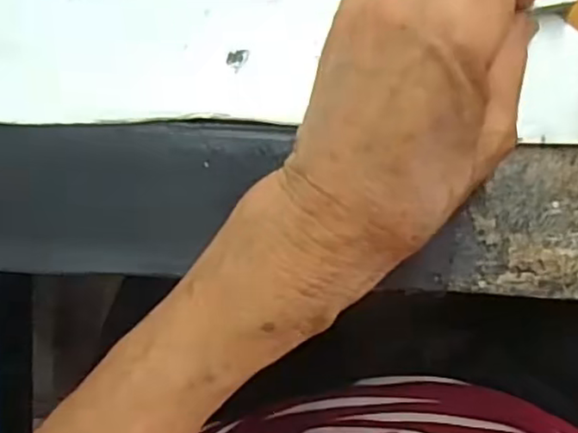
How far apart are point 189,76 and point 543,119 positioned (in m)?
0.131

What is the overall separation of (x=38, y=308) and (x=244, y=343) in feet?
0.735

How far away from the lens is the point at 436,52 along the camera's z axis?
16.1 centimetres

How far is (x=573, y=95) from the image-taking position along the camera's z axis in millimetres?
230

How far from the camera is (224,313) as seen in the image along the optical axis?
202 mm

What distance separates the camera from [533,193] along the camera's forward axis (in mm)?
240

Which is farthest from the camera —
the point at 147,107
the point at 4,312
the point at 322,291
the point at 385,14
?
the point at 4,312

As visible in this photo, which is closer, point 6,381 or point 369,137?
point 369,137

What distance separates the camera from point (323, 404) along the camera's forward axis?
31.2 cm

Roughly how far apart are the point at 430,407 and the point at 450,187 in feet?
0.524

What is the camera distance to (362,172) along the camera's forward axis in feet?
0.579

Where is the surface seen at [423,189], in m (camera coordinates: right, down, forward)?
(0.037, -0.008, 0.177)

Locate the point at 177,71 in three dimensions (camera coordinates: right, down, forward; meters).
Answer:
(-0.042, -0.055, 0.236)

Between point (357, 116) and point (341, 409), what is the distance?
17.7 cm

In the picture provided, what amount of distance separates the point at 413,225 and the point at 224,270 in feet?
0.206

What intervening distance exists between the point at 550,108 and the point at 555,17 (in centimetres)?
3.3

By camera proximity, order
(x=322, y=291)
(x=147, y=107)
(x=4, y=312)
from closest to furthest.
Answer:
(x=322, y=291), (x=147, y=107), (x=4, y=312)

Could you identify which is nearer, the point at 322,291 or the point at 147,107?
the point at 322,291

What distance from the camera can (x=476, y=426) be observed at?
295 mm

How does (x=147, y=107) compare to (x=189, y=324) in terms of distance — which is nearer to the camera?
(x=189, y=324)

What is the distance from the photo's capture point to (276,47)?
238mm

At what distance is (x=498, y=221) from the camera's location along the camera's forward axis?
24.1cm

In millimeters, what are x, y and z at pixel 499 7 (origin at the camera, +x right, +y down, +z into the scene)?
(54, -54, 162)
